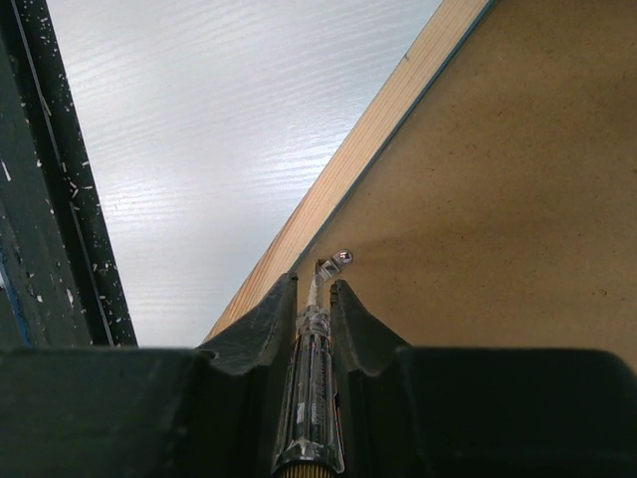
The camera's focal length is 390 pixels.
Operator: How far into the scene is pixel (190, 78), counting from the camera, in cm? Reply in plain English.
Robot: The scene depth at pixel (190, 78) is 20.3 centimetres.
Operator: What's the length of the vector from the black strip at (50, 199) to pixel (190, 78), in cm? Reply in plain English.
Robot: In the real scene, the black strip at (50, 199) and pixel (190, 78) are separated by 13.0 centimetres, point to point.
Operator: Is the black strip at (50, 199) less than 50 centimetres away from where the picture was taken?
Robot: yes
